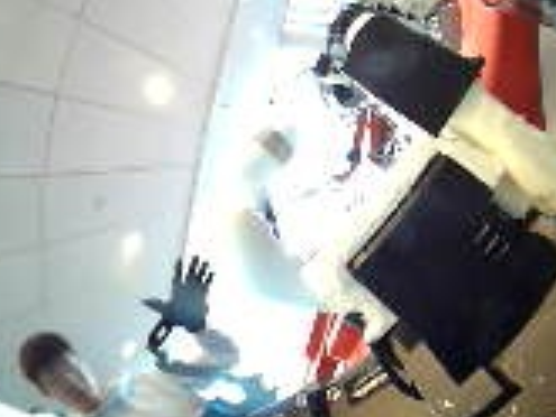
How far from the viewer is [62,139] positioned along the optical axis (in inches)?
58.58

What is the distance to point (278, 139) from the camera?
1.540 ft

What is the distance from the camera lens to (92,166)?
6.093 feet

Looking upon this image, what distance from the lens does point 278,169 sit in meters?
0.477

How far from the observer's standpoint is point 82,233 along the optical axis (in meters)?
1.956

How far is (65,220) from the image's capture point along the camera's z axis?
1743mm

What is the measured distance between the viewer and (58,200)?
162.5 centimetres

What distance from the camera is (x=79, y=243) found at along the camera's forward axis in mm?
1942
